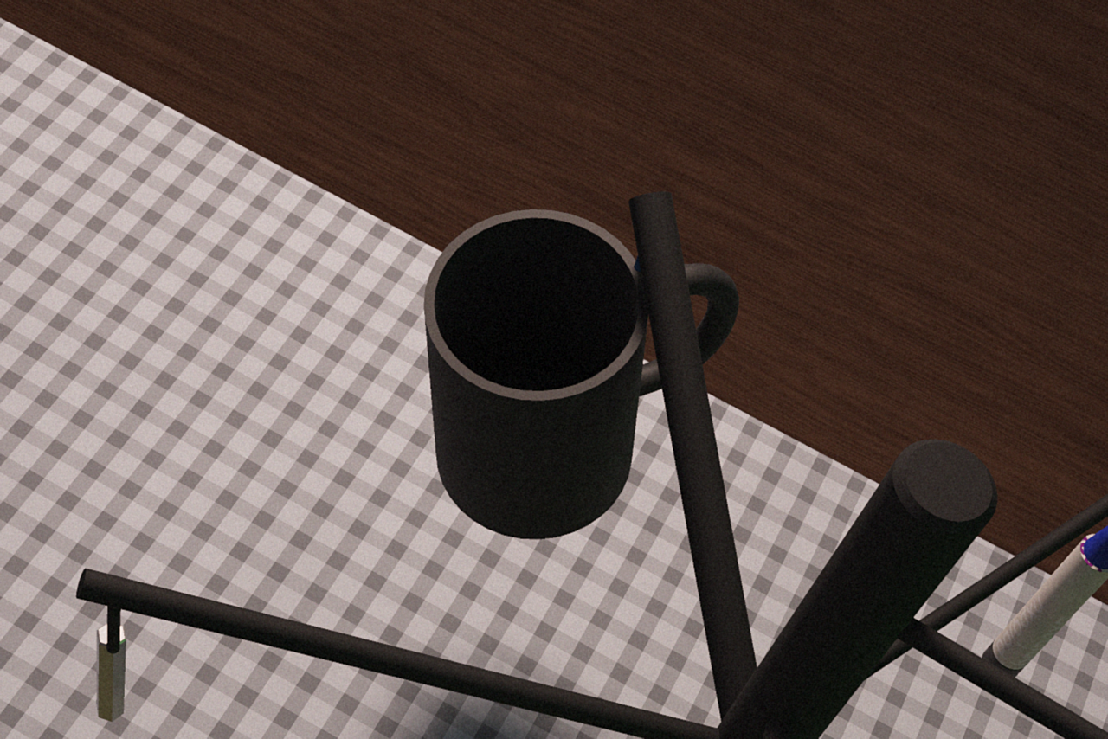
Out of the mug at pixel <544, 336> and the surface at <597, 522>, the one further from the camera is the surface at <597, 522>.
The straight-line distance between the mug at pixel <544, 336> and the surface at <195, 28> is 146.2 cm.
The depth of the surface at <195, 28> is 200.0 cm.
The range from the camera to the surface at <991, 412> is 192.5 cm.
